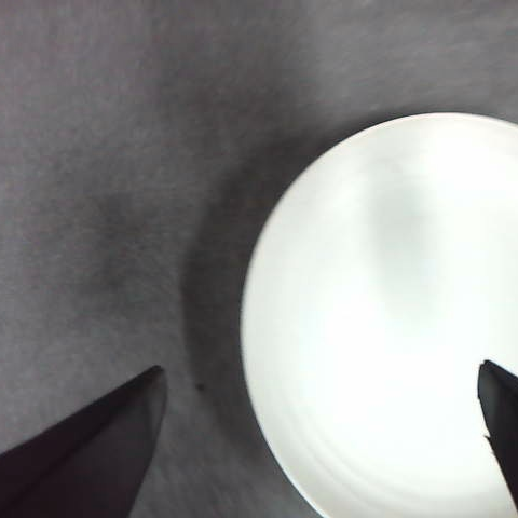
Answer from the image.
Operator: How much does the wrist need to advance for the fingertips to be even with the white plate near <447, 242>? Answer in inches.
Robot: Around 5.3 inches forward.
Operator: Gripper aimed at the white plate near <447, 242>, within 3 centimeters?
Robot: no
